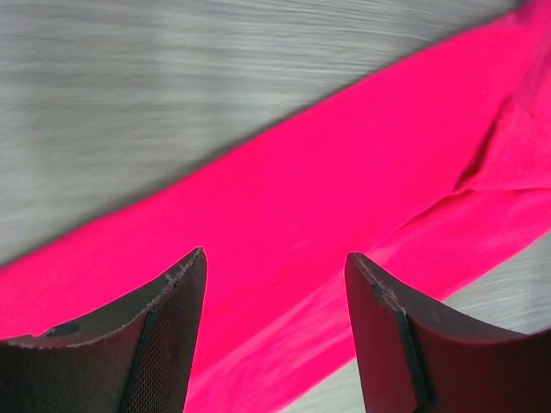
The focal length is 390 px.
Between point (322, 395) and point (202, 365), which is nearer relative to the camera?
point (202, 365)

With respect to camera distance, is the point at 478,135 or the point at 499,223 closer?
the point at 478,135

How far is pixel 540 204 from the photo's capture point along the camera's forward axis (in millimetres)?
350

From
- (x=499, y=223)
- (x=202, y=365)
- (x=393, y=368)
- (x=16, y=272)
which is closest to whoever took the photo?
(x=393, y=368)

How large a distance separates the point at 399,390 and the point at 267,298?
19.8cm

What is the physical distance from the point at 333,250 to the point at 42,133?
0.198m

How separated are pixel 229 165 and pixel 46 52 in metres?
0.113

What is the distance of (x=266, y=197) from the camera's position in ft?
0.839

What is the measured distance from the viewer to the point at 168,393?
0.096 m

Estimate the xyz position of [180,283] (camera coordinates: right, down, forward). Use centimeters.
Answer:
(-2.6, 2.1, 10.8)

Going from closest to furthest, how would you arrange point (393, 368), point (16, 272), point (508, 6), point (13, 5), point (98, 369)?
point (98, 369), point (393, 368), point (13, 5), point (16, 272), point (508, 6)

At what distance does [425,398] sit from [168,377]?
0.201 ft

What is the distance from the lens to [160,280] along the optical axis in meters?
0.108

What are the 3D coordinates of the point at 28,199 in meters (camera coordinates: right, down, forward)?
(-0.135, -0.004, 0.213)

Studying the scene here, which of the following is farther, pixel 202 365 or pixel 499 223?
pixel 499 223

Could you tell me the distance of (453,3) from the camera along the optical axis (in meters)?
0.275

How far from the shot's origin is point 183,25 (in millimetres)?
219

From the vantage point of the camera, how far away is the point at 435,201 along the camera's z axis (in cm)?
30.5

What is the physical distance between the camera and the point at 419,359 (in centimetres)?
7.0

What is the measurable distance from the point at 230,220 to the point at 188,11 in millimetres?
125

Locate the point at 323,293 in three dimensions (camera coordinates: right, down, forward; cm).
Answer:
(3.6, 6.6, 29.2)

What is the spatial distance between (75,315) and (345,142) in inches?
8.06

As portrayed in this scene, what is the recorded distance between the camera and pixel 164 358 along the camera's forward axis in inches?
3.65
